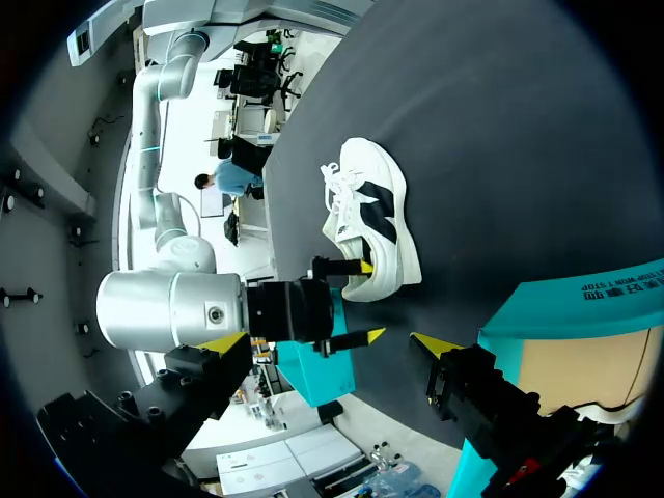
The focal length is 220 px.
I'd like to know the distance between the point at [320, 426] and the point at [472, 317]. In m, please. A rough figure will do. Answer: 3.45 meters.
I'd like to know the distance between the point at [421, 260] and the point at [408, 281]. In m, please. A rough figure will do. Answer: 0.04 meters.
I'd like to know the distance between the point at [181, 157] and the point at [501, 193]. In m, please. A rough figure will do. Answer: 3.88 meters.
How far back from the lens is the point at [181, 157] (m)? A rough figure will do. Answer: 2.67 meters.
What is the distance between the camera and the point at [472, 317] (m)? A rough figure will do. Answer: 0.25 meters.
